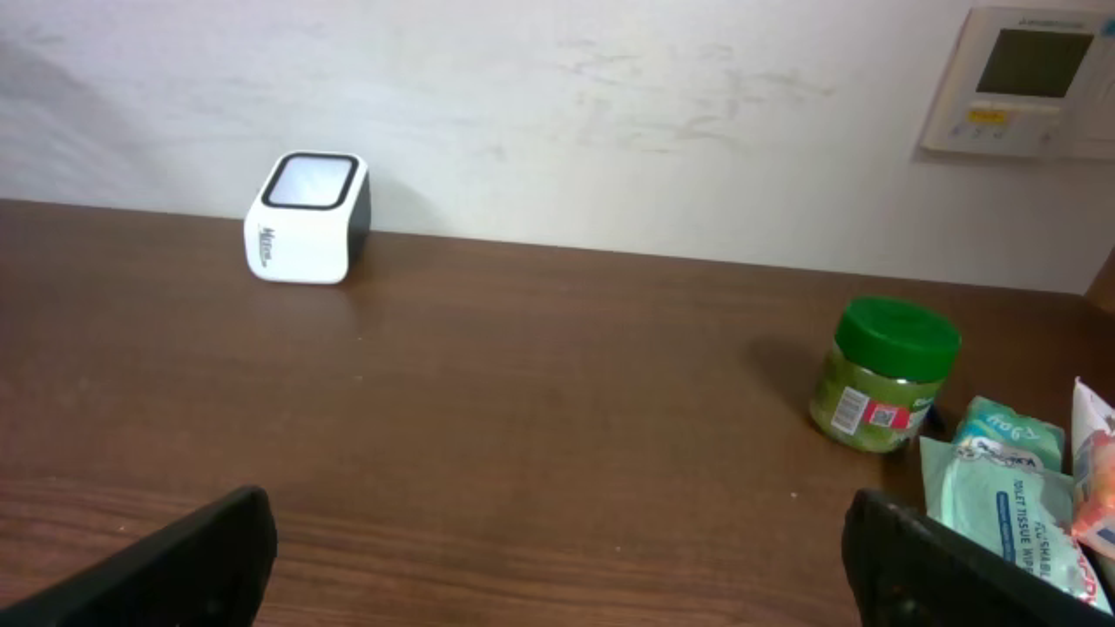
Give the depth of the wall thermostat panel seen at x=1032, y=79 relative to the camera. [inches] 20.5in
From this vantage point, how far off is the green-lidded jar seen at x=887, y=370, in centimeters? 34.1cm
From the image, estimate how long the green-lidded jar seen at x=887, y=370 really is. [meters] 0.100m
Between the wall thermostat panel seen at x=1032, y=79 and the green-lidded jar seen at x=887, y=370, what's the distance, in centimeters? 39.4cm
